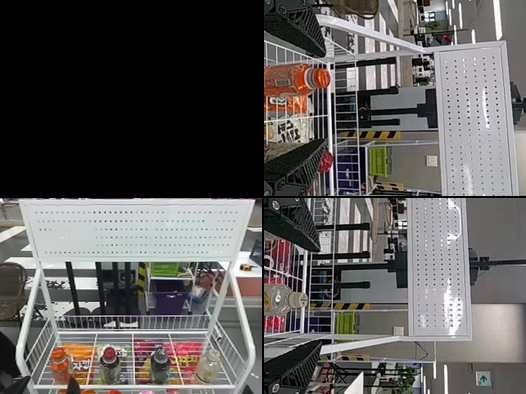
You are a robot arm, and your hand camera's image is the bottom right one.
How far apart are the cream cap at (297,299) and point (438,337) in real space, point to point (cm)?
About 39.8cm.
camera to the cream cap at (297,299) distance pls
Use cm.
About 33.1cm.
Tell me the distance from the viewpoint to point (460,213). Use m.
About 0.605m.
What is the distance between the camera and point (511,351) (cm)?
About 205.5cm.
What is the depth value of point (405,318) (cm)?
About 217.8cm.
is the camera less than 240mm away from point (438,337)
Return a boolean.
False
